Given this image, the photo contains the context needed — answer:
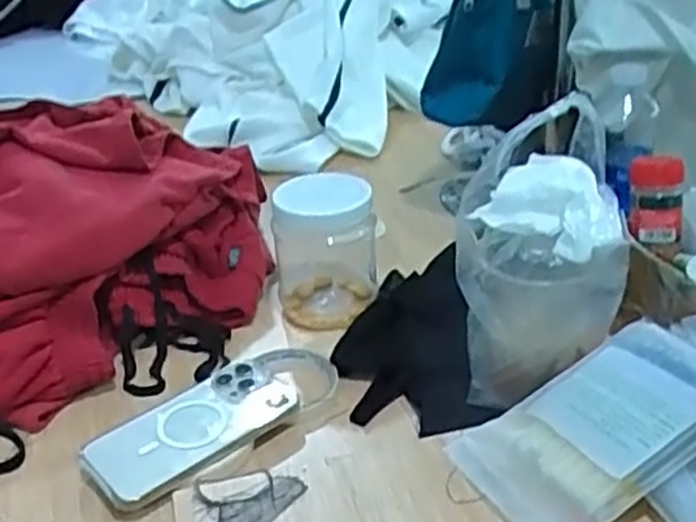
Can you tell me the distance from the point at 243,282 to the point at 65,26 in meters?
1.20

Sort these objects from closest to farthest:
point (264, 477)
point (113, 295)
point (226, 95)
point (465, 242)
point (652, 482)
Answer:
1. point (652, 482)
2. point (264, 477)
3. point (465, 242)
4. point (113, 295)
5. point (226, 95)

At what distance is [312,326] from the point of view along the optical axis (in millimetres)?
757

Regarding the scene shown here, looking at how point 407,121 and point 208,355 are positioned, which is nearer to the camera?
point 208,355

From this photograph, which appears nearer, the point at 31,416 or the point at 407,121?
the point at 31,416

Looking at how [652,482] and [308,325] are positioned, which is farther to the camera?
[308,325]

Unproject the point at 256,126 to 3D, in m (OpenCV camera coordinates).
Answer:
(-0.122, -0.178, 1.058)

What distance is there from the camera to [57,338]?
65.4 centimetres

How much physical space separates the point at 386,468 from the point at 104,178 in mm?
393

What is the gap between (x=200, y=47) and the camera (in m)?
1.29

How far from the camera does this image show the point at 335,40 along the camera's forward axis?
1.16 metres

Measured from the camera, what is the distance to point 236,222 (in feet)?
2.58

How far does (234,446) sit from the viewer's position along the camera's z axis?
1.984 feet

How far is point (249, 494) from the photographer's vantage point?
52.0 cm

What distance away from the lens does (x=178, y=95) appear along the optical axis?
4.189ft

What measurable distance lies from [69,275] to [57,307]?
0.094 ft

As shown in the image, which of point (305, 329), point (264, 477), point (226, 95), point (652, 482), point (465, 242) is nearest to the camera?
point (652, 482)

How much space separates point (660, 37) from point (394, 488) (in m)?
0.48

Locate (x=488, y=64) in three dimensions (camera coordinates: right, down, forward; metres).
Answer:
(0.142, -0.199, 0.817)

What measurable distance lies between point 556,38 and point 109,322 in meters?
0.54

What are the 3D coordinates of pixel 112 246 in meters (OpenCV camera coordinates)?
(-0.205, -0.013, 0.687)

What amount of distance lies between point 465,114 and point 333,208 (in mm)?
217

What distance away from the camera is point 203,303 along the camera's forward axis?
75.2cm
